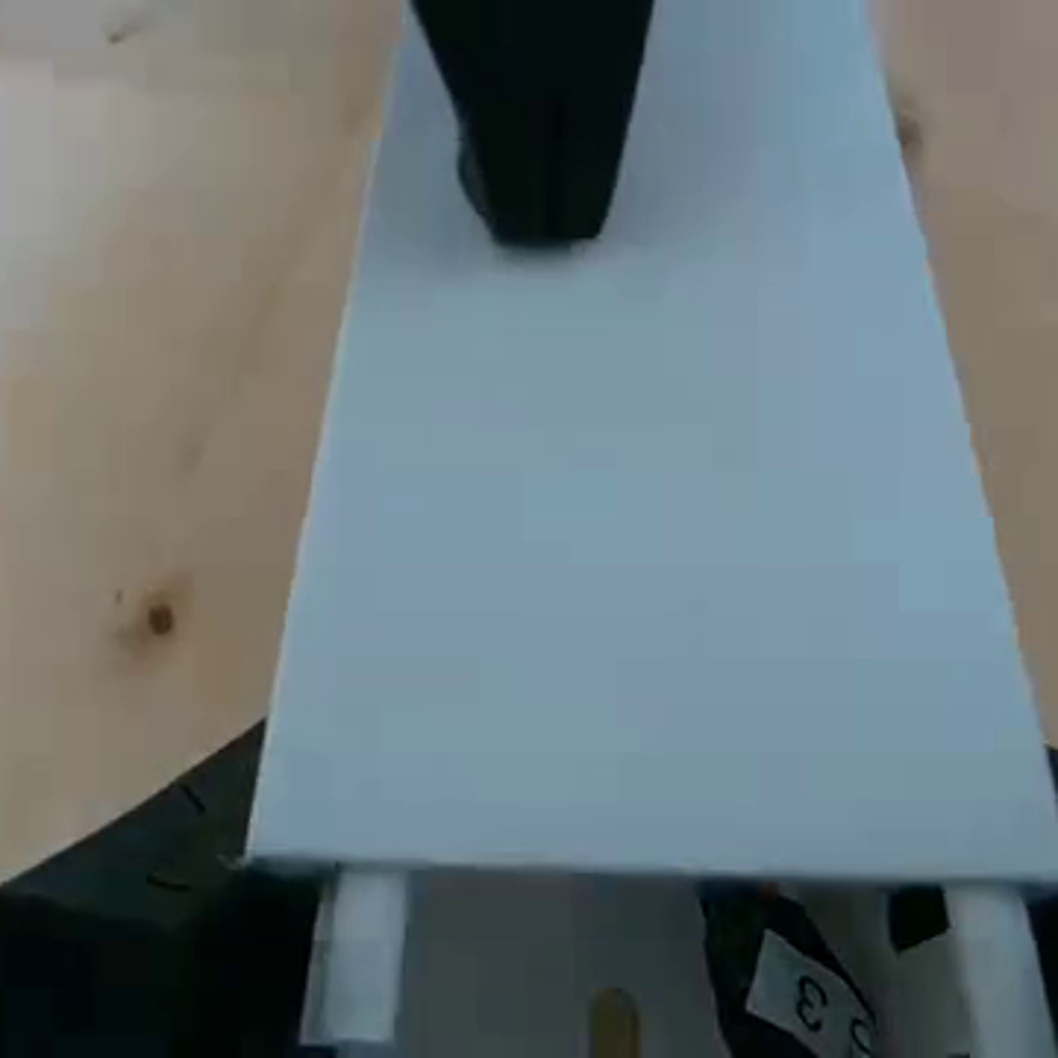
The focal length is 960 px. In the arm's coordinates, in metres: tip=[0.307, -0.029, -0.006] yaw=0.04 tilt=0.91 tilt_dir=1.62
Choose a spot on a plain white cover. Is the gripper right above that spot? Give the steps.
Plain white cover: pixel (650, 650)
Going straight down, the gripper lands at: (619, 702)
Offset right in the image ≈ 0.000 m
Offset up in the image ≈ -0.011 m (measured parallel to the ground, though from here the point appears above the landing spot)
Image right, in the arm's axes = (cos(yaw), sin(yaw)) = (cos(0.04), sin(0.04)) = (0.999, 0.040)
Image up, in the arm's axes = (-sin(yaw), cos(yaw)) = (-0.040, 0.999)
Move = offset right × image right + offset up × image up = 0.000 × (0.999, 0.040) + (-0.011) × (-0.040, 0.999) = (0.000, -0.011) m
Target = tip + move = (0.307, -0.029) + (0.000, -0.011) = (0.307, -0.040) m
Length of the move = √(0.000² + (-0.011)²) = 0.011 m
Lined up (within 0.02 m)? 0.011 < 0.02, so yes
